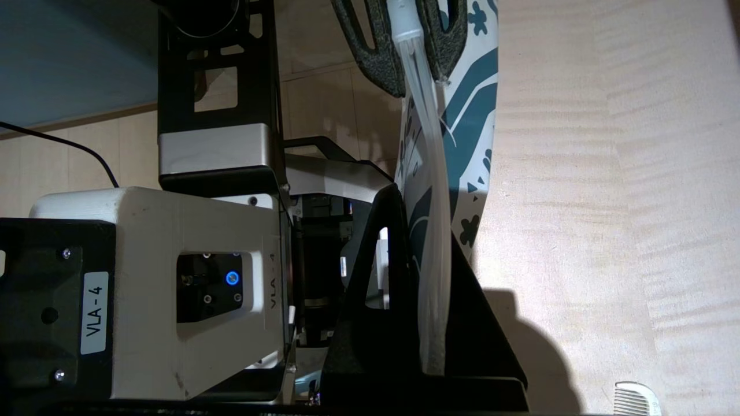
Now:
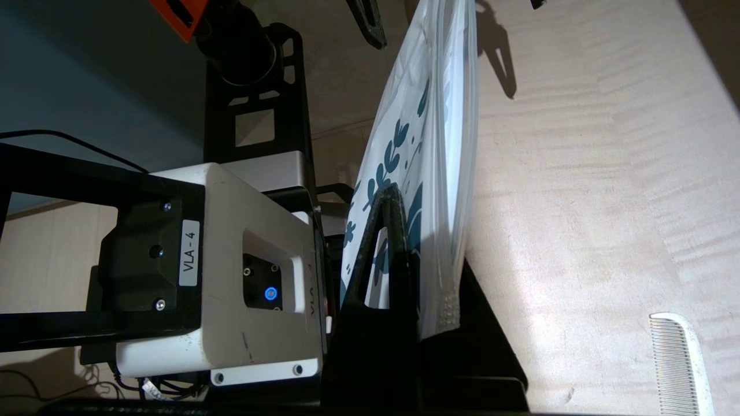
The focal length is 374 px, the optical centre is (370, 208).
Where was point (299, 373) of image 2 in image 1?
[259, 365]
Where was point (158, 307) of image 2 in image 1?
[57, 377]
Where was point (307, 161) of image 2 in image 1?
[274, 134]
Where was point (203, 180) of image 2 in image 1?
[114, 216]
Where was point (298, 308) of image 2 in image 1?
[256, 306]
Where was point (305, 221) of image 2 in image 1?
[268, 206]
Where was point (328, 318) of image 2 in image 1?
[292, 306]
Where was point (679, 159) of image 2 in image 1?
[683, 209]
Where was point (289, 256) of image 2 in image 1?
[247, 251]
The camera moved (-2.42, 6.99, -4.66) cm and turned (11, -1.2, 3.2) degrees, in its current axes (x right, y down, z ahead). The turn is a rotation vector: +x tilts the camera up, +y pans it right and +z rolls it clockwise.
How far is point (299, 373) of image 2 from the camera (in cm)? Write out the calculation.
Match in image 1: (259, 365)
Lens distortion: small
With the camera's turn undone = (259, 365) rotated by (-11, 1.2, -3.2) degrees = (268, 463)
Disparity in y = 463 - 373 = 90 px
Pixels from centre = 463 - 208 = 255 px
Depth = (focal length × move down - pixels from centre × move ahead) / disparity = (374 × 6.99 - 255 × (-4.66)) / 90 = (2614.26 - (-1188.3)) / 90 = 3802.56 / 90 = 42.3 cm
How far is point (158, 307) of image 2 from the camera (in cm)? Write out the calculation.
Match in image 1: (57, 377)
Lens distortion: small
With the camera's turn undone = (57, 377) rotated by (-11, 1.2, -3.2) degrees = (47, 489)
Disparity in y = 489 - 307 = 182 px
Pixels from centre = 489 - 208 = 281 px
Depth = (focal length × move down - pixels from centre × move ahead) / disparity = (374 × 6.99 - 281 × (-4.66)) / 182 = (2614.26 - (-1309.46)) / 182 = 3923.72 / 182 = 21.6 cm
